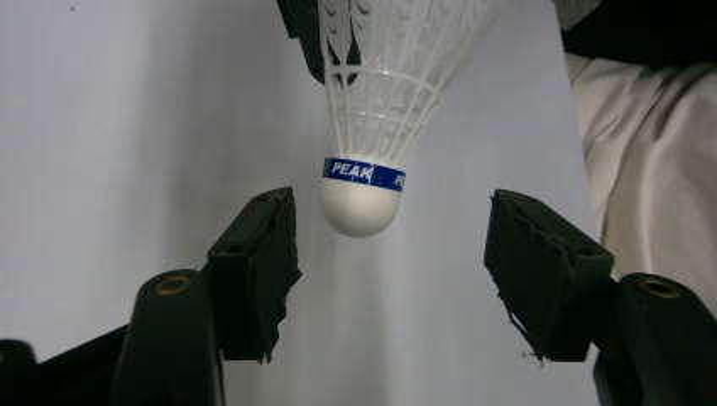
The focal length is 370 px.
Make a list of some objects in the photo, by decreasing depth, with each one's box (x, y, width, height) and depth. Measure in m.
- black cloth: [563, 0, 154, 68]; 0.281 m
- beige cloth: [568, 56, 149, 259]; 0.232 m

